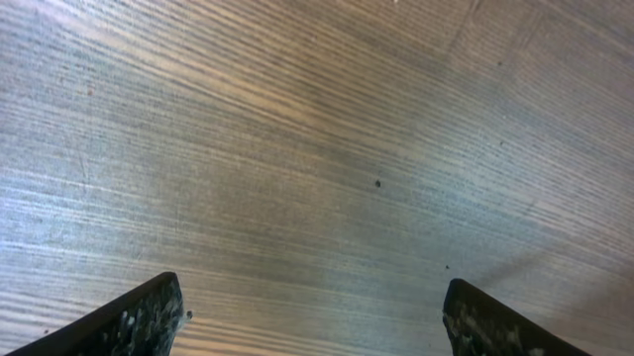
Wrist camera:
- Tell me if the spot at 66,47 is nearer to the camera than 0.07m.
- no
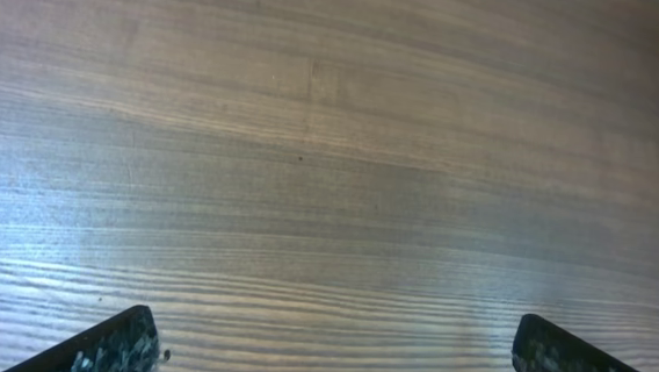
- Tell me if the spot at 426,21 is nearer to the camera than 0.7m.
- yes
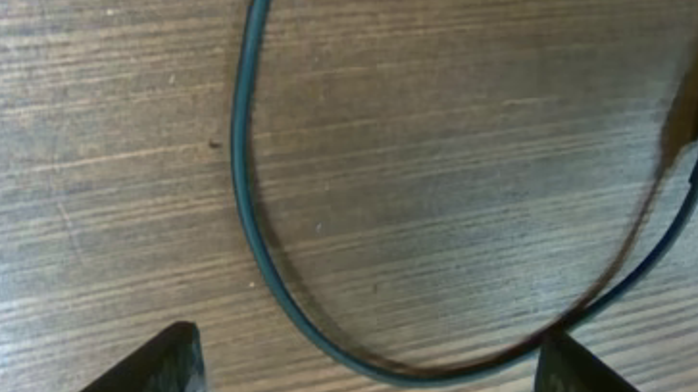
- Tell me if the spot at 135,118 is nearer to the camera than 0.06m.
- no
